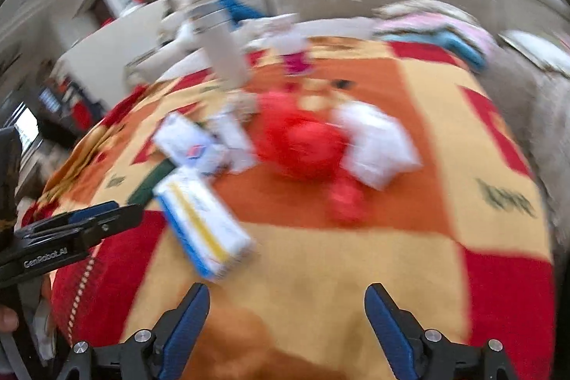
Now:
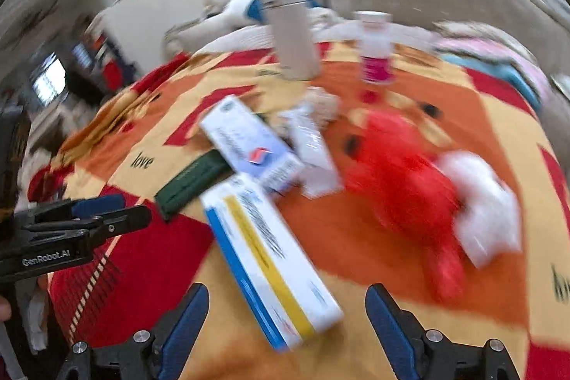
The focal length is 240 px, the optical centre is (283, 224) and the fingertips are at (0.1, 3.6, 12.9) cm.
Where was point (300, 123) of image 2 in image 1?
[224, 120]
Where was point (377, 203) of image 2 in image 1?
[278, 161]
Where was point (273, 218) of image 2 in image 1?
[201, 189]
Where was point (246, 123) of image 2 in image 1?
[186, 130]
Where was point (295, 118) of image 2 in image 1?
[220, 118]
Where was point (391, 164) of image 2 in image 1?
[278, 128]
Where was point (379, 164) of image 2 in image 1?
[270, 131]
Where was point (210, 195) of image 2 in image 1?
[159, 186]
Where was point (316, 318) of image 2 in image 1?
[230, 246]
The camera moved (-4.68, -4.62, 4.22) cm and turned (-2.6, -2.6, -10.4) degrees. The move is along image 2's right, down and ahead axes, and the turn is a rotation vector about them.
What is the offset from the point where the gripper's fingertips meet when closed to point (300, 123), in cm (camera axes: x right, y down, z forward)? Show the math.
Same point in image 1: (224, 120)
Lens distortion: too large to triangulate
Depth by eye ≈ 19.3 cm
Right of the camera ≈ 1.5 cm
Down from the camera ≈ -8.6 cm
From the fingertips = (right, down, depth) − fingertips = (1.5, -8.6, 19.3) − (0.1, 3.6, 12.9) = (1.4, -12.2, 6.4) cm
Between the fingers? no
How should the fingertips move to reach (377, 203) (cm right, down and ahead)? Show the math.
Same point in image 1: (278, 161)
Lens distortion: too large to triangulate
Depth by eye ≈ 14.0 cm
Right of the camera ≈ 5.8 cm
Down from the camera ≈ -1.3 cm
From the fingertips = (right, down, depth) − fingertips = (5.8, -1.3, 14.0) − (0.1, 3.6, 12.9) = (5.7, -4.9, 1.1) cm
Between the fingers? no
